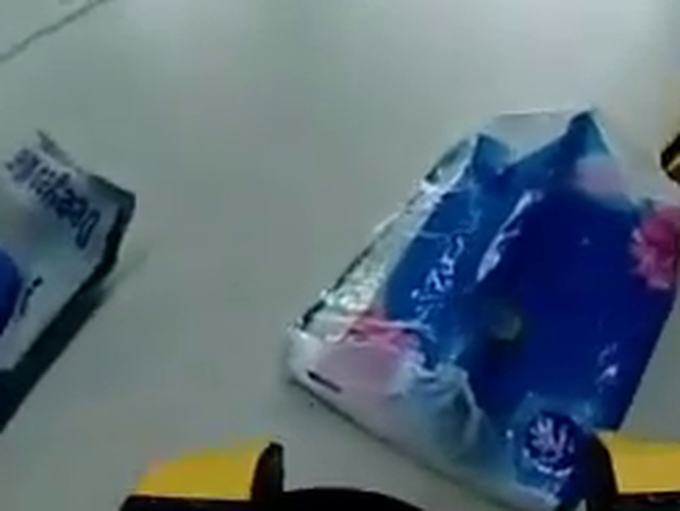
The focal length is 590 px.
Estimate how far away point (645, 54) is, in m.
0.345
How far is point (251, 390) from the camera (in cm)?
18.2
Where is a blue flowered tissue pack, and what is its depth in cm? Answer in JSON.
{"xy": [489, 331], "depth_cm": 17.7}
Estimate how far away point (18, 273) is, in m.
0.201
